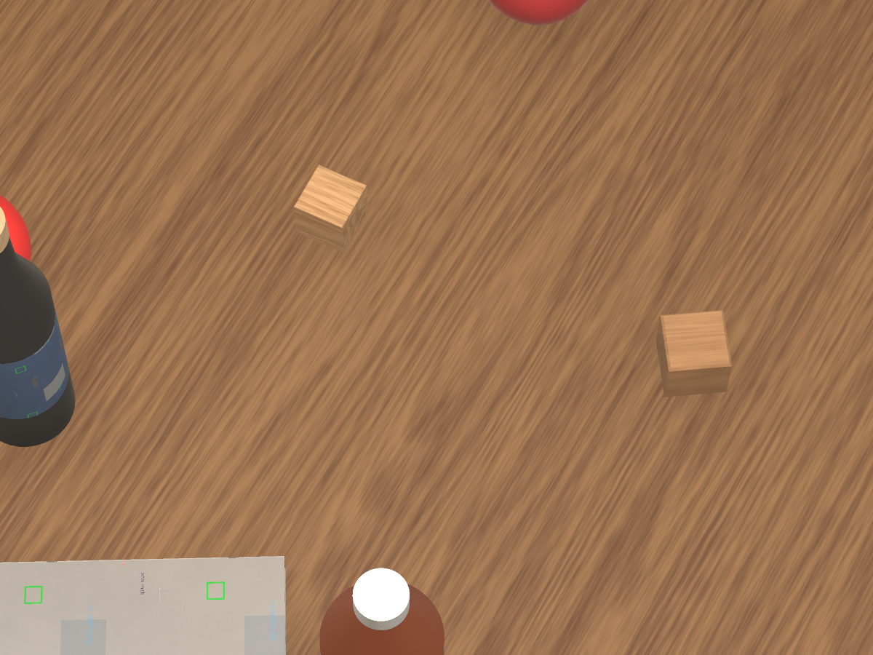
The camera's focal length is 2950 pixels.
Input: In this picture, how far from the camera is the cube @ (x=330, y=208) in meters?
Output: 1.85
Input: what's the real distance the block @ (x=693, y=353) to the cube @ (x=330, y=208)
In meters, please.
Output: 0.25
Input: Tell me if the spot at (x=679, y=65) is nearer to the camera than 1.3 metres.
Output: No.
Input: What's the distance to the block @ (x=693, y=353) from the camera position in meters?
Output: 1.80
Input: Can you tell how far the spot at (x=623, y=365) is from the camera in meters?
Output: 1.84
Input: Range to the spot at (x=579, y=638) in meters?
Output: 1.76
